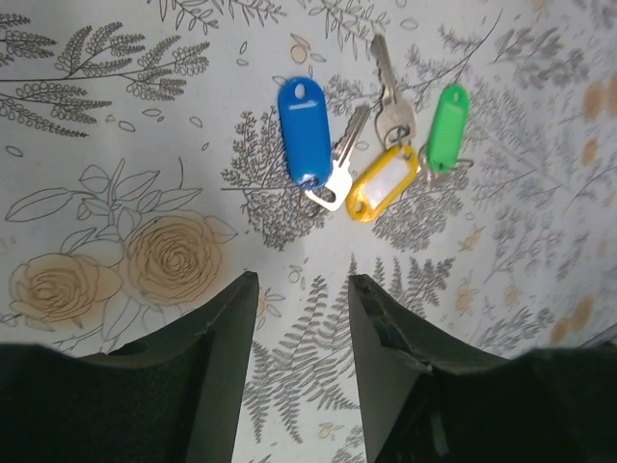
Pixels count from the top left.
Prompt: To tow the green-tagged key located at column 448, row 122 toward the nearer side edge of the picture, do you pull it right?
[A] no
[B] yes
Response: [B] yes

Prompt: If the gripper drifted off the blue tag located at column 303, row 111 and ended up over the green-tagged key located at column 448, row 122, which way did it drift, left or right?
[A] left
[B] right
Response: [B] right

